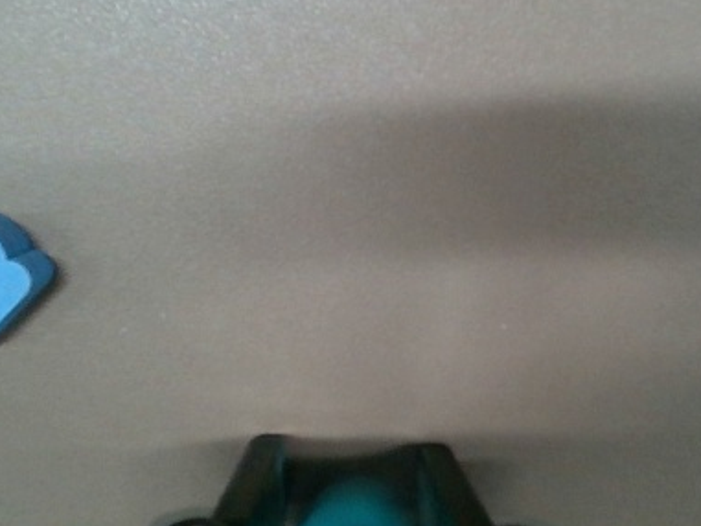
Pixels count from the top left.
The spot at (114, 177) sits 14.9 cm from the camera.
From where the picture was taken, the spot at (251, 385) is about 15.7 cm away.
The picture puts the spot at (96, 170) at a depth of 14.9 cm.
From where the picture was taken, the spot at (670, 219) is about 13.4 cm away.
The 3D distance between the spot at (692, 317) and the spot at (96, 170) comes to 12.5 cm.
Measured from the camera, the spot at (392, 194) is 14.1 cm away.
